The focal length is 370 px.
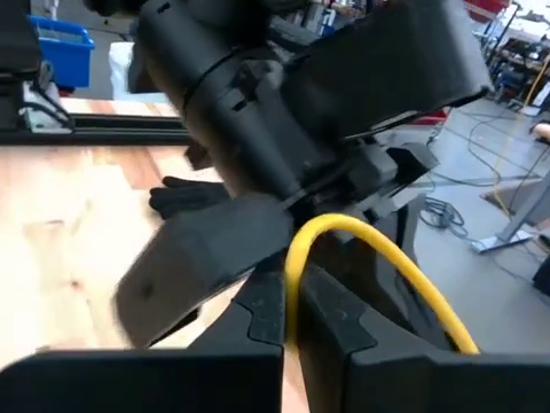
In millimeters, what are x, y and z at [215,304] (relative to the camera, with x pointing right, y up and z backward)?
(-58, -95, -357)

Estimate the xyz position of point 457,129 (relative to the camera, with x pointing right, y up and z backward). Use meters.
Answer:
(2.235, 0.950, -4.669)

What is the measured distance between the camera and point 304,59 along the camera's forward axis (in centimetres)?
14.6

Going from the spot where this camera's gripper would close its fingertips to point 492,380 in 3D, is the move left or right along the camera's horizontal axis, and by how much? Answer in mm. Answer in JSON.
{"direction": "right", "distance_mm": 17}

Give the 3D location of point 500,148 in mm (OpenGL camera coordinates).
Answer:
(2611, 673, -4441)

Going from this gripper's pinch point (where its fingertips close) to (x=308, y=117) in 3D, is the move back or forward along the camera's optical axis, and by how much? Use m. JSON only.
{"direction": "forward", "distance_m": 0.037}

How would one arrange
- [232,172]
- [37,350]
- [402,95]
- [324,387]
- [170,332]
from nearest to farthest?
[324,387] → [170,332] → [402,95] → [232,172] → [37,350]

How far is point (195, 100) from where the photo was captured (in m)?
0.157

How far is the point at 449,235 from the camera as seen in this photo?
7.761ft

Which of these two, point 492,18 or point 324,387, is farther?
point 492,18

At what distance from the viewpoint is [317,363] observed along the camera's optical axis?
0.076m

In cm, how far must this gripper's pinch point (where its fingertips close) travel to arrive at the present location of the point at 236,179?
5.8

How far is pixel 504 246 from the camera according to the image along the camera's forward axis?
2.463 metres

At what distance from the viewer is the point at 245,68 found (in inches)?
5.80

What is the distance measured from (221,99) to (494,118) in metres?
6.256

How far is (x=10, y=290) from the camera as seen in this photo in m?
0.299

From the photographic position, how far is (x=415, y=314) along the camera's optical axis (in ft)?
0.479

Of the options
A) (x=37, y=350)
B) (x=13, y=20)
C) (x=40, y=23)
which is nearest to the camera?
(x=37, y=350)

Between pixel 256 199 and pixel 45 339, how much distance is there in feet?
0.874

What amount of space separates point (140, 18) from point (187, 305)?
0.142 meters

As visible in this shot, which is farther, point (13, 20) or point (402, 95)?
point (13, 20)

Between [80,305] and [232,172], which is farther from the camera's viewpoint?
[80,305]

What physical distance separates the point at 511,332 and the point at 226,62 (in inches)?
79.98

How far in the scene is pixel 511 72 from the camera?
5.159 m

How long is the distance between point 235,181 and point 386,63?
7.2cm

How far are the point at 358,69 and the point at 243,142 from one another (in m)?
0.050

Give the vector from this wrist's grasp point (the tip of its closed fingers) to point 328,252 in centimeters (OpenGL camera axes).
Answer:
(1.5, 0.2, -2.9)
